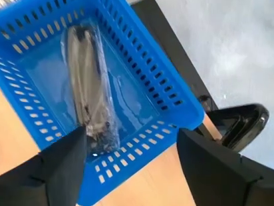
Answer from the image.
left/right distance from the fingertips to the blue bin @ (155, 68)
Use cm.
About 2.4 centimeters right, I think.
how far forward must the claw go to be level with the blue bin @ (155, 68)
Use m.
0.084 meters ahead.
